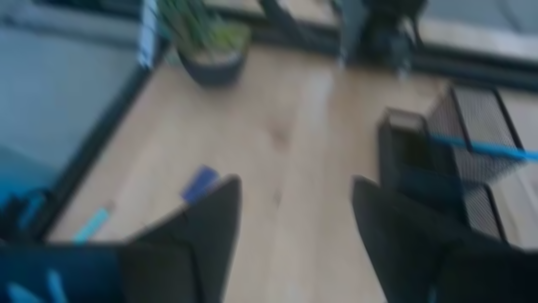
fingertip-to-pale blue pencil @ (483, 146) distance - 27.9 centimeters
